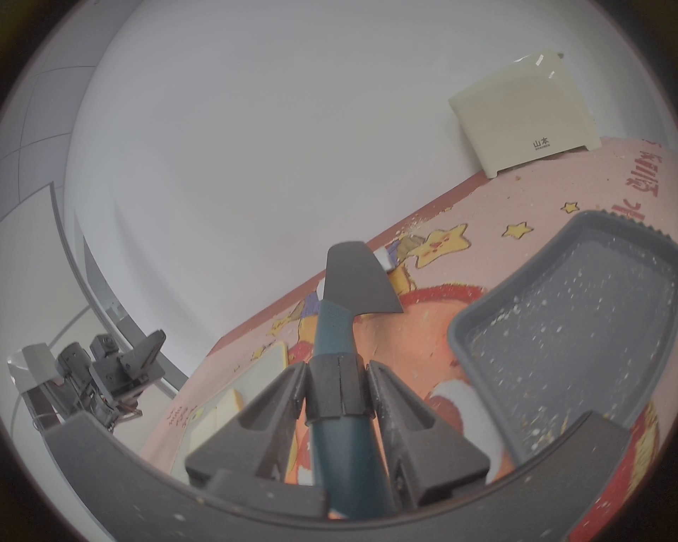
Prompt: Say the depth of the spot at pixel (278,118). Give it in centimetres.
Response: Approximately 31.9 centimetres

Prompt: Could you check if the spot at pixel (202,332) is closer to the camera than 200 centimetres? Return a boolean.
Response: True

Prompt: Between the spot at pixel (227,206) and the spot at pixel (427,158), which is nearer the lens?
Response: The spot at pixel (427,158)

